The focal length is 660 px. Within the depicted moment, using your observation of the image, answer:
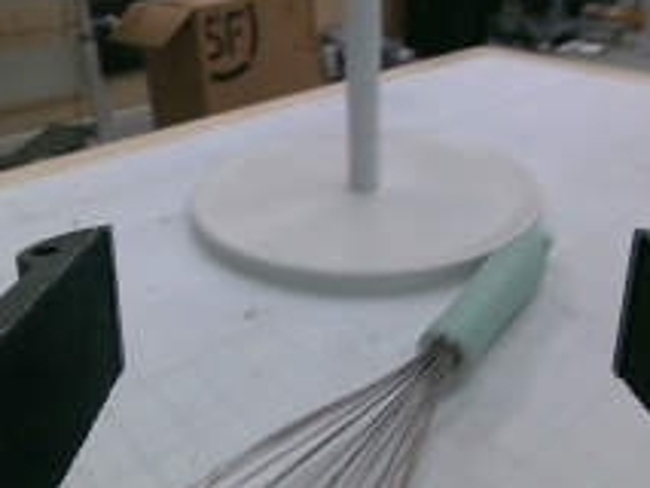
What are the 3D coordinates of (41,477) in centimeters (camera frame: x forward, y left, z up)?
(7.7, 3.4, -2.8)

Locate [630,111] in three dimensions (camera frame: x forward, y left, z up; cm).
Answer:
(55.7, -25.4, 11.1)

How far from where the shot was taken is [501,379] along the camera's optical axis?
269 millimetres

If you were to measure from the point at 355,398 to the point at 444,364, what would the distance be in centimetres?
3.6

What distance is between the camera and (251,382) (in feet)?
0.891

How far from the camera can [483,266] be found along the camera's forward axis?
0.302m

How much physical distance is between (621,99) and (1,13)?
7.869 ft

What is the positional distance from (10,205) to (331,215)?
0.710 ft

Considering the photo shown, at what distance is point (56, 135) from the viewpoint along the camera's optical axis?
7.804 ft

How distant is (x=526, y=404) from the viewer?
0.839 ft

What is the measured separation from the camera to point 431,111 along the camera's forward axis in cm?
56.9

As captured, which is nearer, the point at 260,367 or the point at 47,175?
the point at 260,367

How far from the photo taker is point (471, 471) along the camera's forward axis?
0.228m

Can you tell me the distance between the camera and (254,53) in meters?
1.997

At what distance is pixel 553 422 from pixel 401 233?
0.139 metres

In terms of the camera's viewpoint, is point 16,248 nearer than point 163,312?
No

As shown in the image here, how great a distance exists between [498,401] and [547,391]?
0.020 m

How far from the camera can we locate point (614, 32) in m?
3.635

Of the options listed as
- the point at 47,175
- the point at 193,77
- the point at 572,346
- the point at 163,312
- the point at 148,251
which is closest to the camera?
the point at 572,346

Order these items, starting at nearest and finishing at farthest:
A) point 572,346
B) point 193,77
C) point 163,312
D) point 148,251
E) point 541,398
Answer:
1. point 541,398
2. point 572,346
3. point 163,312
4. point 148,251
5. point 193,77

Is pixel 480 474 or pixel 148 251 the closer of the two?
pixel 480 474

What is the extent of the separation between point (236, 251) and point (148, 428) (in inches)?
4.66

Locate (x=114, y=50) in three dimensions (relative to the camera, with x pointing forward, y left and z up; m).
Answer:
(2.648, 0.856, 0.786)
